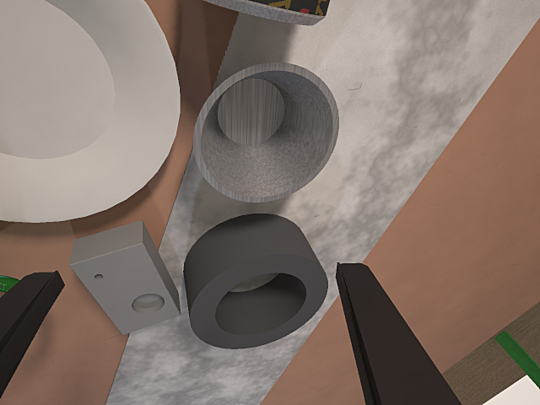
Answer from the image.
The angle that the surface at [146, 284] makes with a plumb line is 90 degrees.
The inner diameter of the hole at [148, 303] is 1 inch.
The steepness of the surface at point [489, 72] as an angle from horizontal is 0 degrees.
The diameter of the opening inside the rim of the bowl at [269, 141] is 3 inches.
